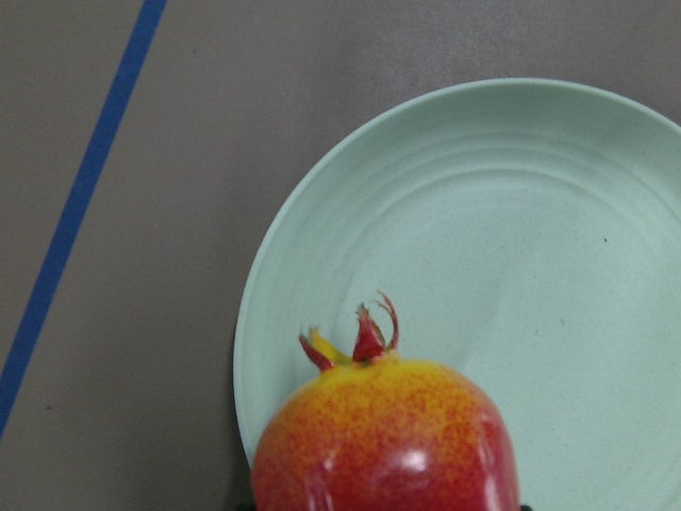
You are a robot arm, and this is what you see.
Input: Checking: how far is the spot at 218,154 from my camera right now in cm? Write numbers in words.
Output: Twenty-two centimetres
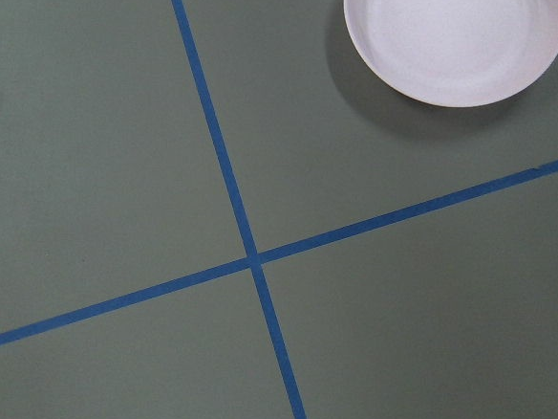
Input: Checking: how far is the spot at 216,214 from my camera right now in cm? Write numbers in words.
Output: Forty-one centimetres
